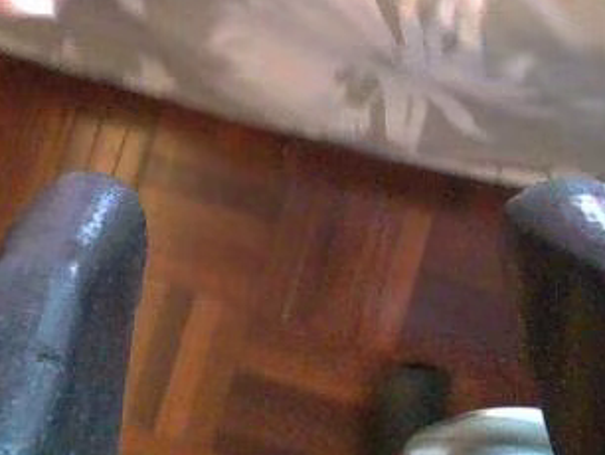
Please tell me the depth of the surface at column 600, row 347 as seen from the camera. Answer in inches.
I'd estimate 3 inches.
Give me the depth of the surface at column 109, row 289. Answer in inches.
3 inches, roughly.
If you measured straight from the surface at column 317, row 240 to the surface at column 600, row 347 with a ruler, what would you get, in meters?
Looks like 0.63 meters.
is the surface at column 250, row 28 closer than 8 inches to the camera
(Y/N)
N
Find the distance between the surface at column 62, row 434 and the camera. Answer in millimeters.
It's roughly 63 millimeters from the lens.
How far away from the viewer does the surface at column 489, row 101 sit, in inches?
Estimated at 13 inches.
